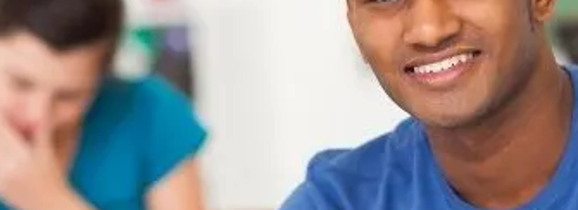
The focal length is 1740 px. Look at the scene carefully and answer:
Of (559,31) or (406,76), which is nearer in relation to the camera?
(406,76)

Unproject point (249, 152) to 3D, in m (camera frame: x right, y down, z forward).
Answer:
(-0.11, 0.13, 4.63)

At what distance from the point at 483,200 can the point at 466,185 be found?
0.02 meters

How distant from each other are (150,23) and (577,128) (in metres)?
3.10

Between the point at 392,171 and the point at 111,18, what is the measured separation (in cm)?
87

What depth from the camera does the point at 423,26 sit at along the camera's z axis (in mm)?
1532

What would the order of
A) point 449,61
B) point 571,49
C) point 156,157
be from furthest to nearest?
point 571,49, point 156,157, point 449,61

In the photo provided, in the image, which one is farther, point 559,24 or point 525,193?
point 559,24

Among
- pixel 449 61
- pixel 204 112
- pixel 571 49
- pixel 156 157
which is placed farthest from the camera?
pixel 204 112

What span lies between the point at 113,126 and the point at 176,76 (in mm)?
1999

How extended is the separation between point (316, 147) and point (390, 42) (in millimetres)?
2965

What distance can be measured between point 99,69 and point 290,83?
2.06 metres

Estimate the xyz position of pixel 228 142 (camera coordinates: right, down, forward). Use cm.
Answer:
(-16, 10, 464)

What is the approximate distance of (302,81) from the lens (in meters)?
4.50

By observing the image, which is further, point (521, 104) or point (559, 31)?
point (559, 31)

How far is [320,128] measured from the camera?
4495mm

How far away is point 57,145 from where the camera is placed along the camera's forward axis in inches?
103

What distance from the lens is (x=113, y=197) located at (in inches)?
102

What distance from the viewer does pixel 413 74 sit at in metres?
1.57

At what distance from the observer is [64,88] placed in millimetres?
2472

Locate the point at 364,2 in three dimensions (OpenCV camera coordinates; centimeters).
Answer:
(7, -9, 158)

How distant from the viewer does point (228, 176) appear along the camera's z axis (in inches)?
184

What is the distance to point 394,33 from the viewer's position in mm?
1564
